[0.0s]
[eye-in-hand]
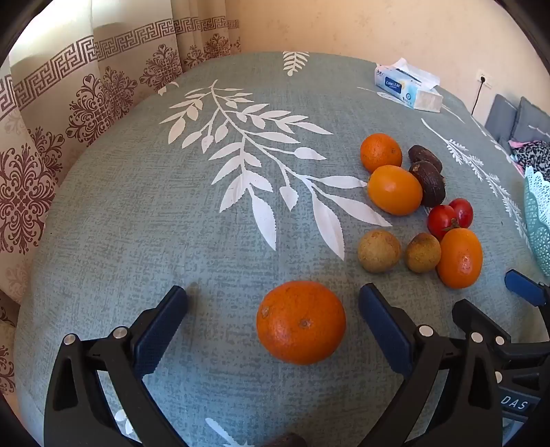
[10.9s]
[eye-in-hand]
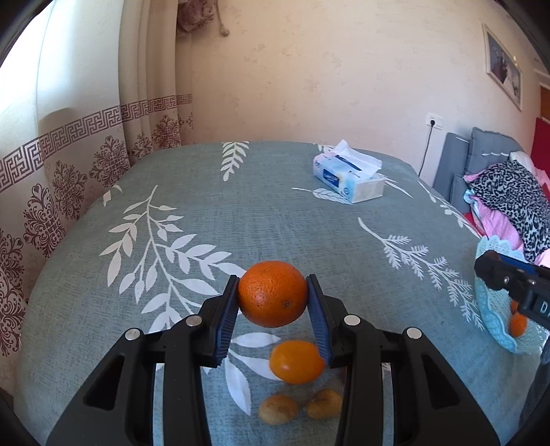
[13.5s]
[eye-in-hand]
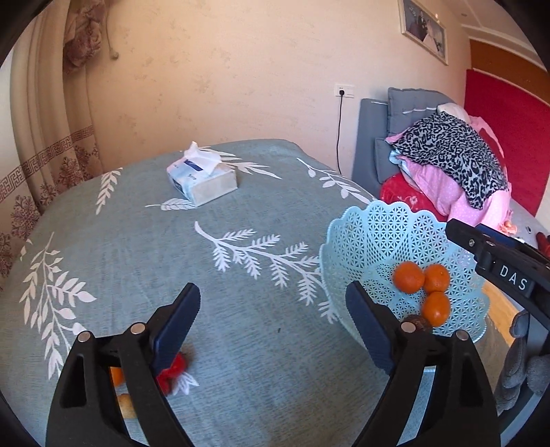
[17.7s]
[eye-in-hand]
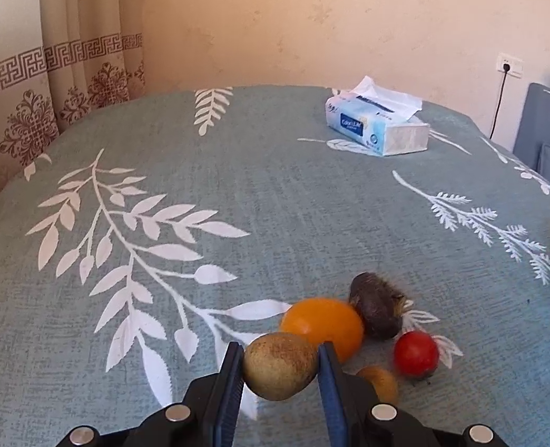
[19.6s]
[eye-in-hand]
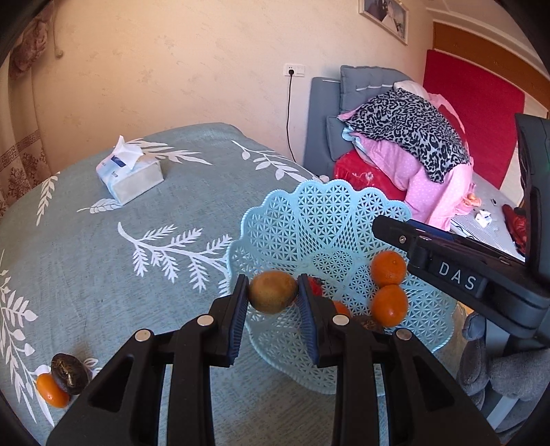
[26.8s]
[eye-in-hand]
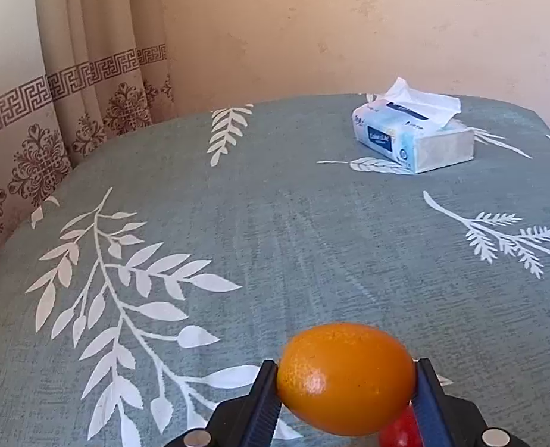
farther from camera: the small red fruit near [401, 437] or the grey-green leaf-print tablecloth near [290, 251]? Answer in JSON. {"estimate": "grey-green leaf-print tablecloth"}
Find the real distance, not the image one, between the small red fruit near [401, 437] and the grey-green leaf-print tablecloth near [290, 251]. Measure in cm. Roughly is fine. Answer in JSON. {"estimate_cm": 17}
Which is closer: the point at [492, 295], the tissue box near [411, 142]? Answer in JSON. {"estimate": "point at [492, 295]"}
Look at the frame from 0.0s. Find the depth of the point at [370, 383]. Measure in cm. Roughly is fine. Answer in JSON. {"estimate_cm": 8}
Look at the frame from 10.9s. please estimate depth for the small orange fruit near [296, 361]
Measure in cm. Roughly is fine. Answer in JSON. {"estimate_cm": 13}
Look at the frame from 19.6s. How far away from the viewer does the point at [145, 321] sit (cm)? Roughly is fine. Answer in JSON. {"estimate_cm": 16}
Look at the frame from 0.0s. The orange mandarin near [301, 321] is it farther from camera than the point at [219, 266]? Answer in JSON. {"estimate": false}
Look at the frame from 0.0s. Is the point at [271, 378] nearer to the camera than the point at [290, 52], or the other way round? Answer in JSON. {"estimate": "point at [271, 378]"}
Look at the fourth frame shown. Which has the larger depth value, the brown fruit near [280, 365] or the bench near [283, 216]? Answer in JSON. {"estimate": "bench"}
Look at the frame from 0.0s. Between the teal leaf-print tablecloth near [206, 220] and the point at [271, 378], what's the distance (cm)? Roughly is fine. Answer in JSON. {"estimate_cm": 11}
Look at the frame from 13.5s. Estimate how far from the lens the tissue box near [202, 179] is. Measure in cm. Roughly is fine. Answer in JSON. {"estimate_cm": 33}
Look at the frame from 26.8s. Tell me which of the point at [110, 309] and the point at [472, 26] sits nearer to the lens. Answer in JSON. {"estimate": "point at [110, 309]"}
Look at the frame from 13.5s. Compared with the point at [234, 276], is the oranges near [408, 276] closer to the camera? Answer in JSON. {"estimate": true}
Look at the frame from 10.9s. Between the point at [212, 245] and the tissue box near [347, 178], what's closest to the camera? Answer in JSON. {"estimate": "point at [212, 245]"}
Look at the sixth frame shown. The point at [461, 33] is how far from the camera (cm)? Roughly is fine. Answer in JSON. {"estimate_cm": 99}
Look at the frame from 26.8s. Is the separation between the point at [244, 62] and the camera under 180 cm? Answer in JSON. {"estimate": true}
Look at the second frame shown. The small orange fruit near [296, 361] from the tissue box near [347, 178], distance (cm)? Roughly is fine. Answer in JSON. {"estimate_cm": 30}
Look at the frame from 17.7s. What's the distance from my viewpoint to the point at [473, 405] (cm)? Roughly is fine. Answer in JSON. {"estimate_cm": 14}
